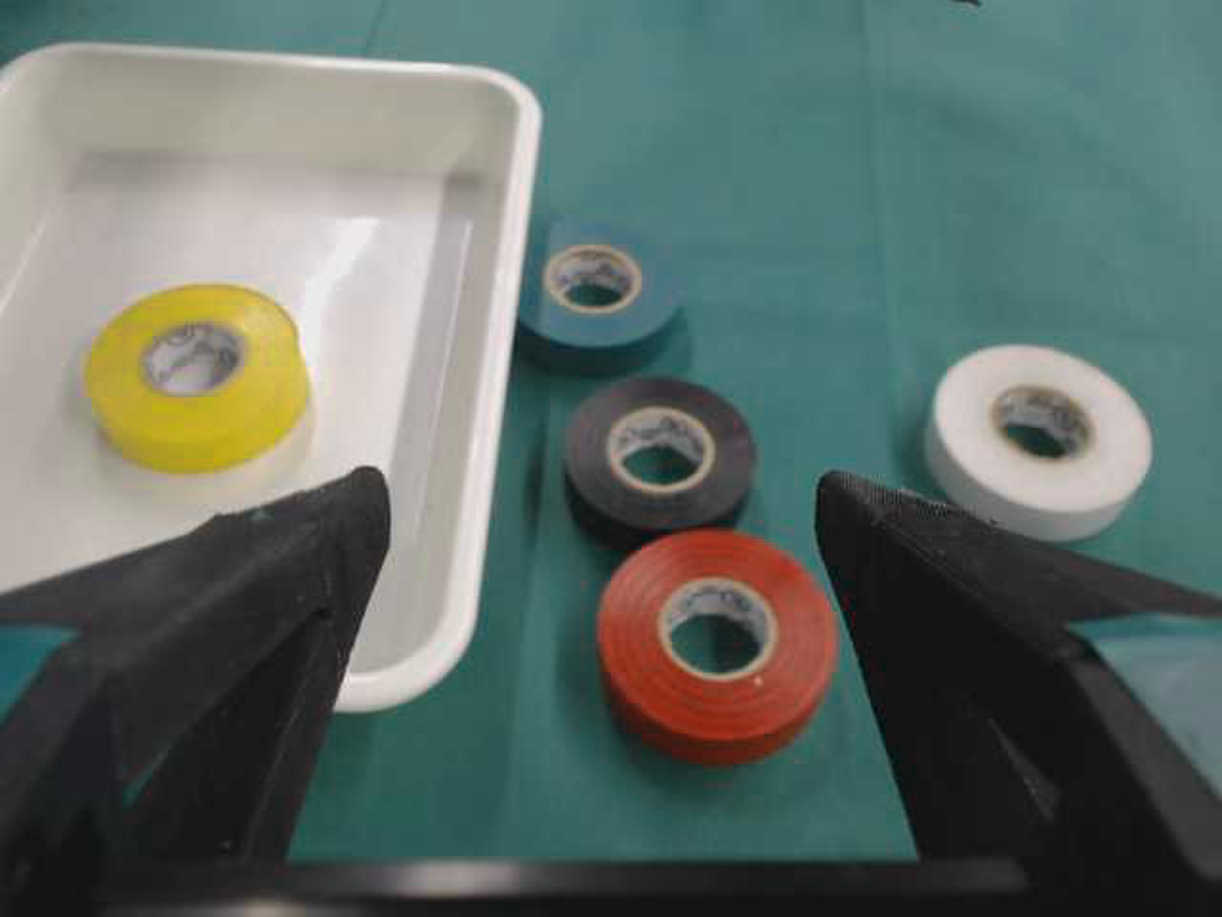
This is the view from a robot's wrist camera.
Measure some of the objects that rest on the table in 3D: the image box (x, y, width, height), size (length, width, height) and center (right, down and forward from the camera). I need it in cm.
black tape roll: [565, 376, 191, 172]; [6.4, 6.4, 1.9]; [1.6, 0.4, 42.3] cm

